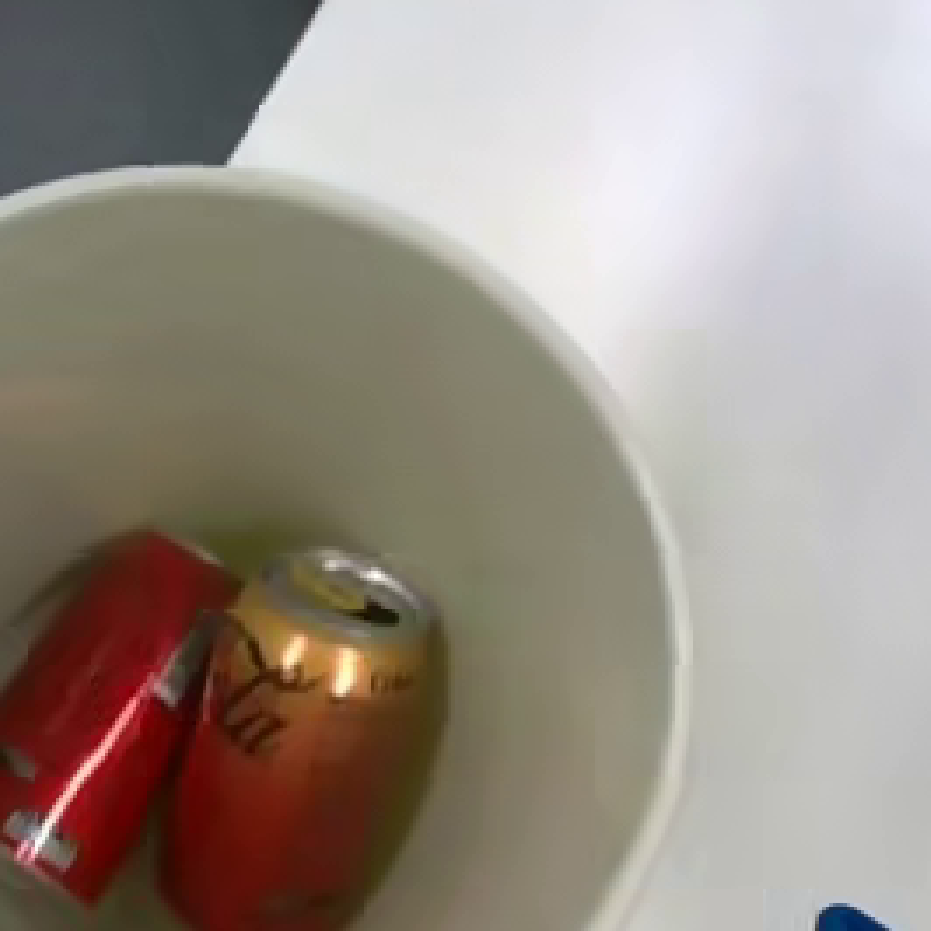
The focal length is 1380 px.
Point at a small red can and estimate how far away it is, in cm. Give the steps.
Pixel: (89, 729)
Opposite edges: (5, 859), (207, 556)
Span in pixels = √((207 - 5)² + (859 - 556)²) = 364 px
Real span ≈ 11.8 cm
Depth = focal length · real span / span in pixels = 1380 · 11.8 / 364 = 44.7 cm
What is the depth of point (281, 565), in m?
0.43
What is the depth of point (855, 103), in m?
0.66
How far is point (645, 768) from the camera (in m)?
0.30
